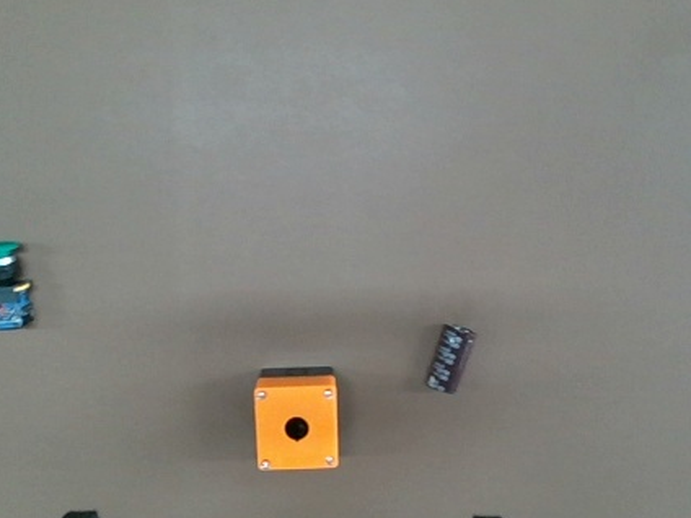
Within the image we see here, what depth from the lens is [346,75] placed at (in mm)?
580

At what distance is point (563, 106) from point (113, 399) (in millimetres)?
511

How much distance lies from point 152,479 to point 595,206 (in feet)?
1.677

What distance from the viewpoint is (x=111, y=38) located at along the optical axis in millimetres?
566

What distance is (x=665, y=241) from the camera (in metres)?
0.614

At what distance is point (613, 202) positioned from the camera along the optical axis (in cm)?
60.6

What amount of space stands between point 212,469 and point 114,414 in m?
0.111

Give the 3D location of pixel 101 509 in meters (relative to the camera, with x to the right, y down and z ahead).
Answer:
(-0.249, 0.255, 0.619)

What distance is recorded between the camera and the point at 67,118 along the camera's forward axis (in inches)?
22.52

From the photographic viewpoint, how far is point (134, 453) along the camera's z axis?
61.4 cm

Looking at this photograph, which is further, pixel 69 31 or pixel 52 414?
pixel 52 414

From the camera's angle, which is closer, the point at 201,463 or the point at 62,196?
the point at 62,196

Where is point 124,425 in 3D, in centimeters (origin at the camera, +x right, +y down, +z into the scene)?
(-21.9, 16.6, 61.0)

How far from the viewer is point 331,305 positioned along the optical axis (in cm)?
60.5

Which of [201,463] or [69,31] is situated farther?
[201,463]

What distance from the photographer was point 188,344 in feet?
1.978

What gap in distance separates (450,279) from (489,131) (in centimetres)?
14.2

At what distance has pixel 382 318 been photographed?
1.998ft

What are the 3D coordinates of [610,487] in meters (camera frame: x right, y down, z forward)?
(0.275, 0.238, 0.643)

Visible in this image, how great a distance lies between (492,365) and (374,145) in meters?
0.243

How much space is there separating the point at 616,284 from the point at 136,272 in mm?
462
